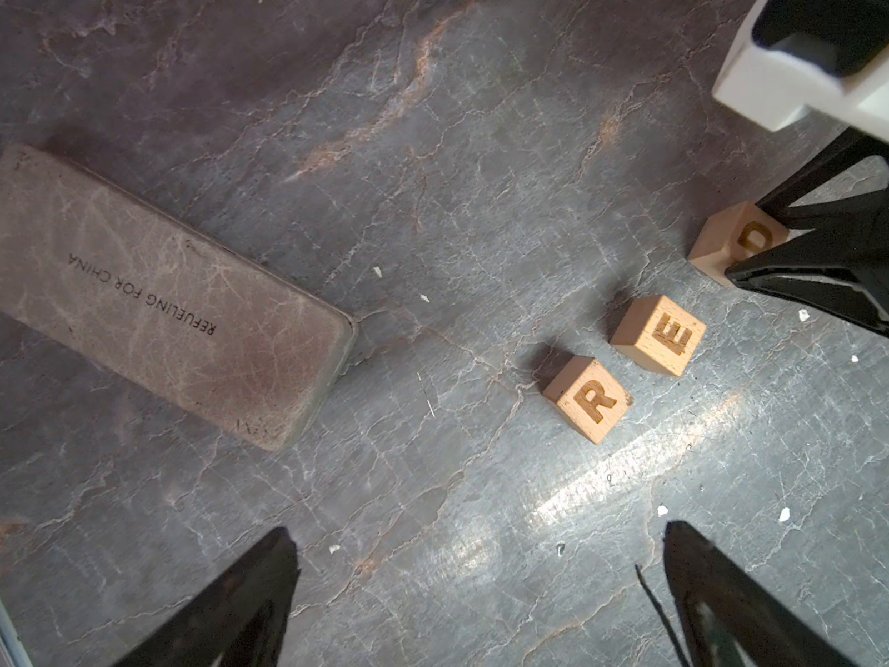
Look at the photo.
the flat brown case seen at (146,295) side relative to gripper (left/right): Left.
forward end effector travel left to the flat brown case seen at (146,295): 9.3 centimeters.
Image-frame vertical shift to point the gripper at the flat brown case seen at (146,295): Up.
